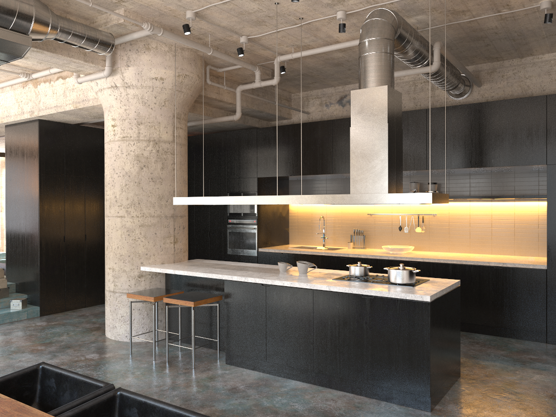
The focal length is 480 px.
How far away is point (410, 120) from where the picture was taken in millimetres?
6777

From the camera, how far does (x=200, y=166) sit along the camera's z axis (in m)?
9.02

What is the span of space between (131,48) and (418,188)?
15.3ft

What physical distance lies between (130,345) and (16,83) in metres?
4.50

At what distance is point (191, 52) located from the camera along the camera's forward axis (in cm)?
613

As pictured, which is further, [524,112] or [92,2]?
[524,112]

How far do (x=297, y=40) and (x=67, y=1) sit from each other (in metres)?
2.70

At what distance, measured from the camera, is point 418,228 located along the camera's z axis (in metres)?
7.70

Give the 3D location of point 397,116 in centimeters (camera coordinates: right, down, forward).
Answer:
(114, -88, 460)

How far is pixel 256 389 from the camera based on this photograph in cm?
442

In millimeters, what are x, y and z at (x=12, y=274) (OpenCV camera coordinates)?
(-4285, 1066, 7779)

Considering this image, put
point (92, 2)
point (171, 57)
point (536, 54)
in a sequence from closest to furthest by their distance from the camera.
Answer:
point (92, 2)
point (171, 57)
point (536, 54)

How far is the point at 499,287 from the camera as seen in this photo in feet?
20.2

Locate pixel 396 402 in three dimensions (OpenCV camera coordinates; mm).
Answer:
(1004, 1638, 4074)

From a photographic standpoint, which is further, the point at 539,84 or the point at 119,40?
the point at 539,84

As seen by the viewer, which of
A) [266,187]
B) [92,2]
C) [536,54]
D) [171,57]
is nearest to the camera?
[92,2]

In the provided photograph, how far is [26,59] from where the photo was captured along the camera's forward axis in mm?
5372

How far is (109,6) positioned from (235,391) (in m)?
4.10

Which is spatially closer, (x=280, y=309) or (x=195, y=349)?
(x=280, y=309)

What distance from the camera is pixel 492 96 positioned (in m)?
7.12

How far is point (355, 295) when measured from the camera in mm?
4260

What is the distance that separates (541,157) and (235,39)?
406 centimetres

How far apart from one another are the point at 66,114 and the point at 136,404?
18.5 ft
